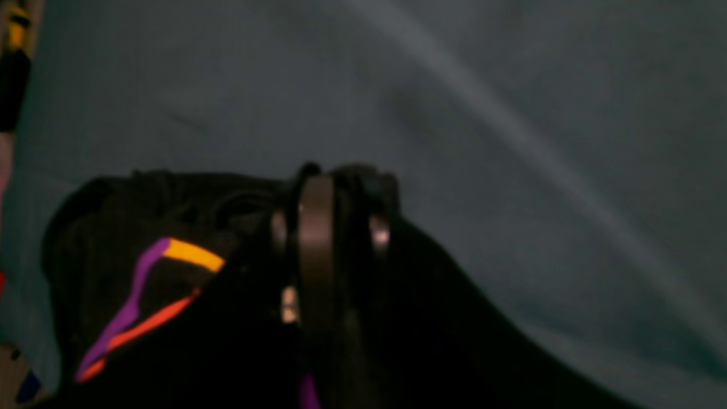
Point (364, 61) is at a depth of 0.160 metres.
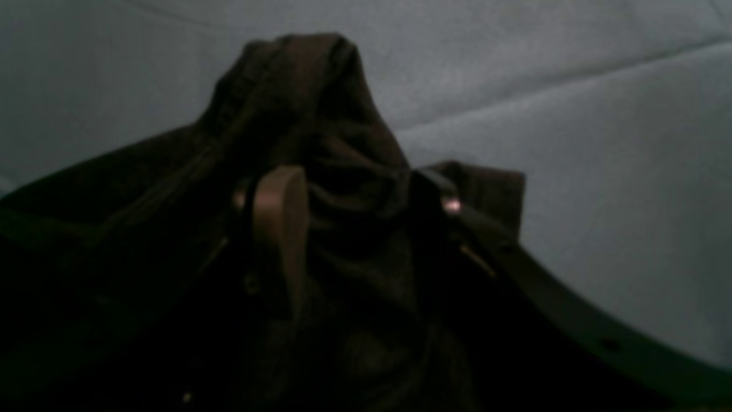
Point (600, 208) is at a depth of 0.183 metres.
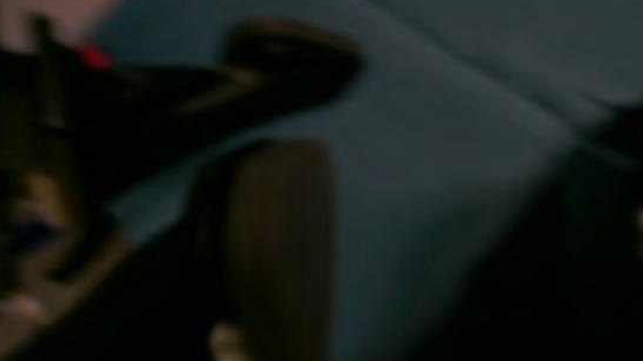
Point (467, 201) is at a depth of 0.250 metres.
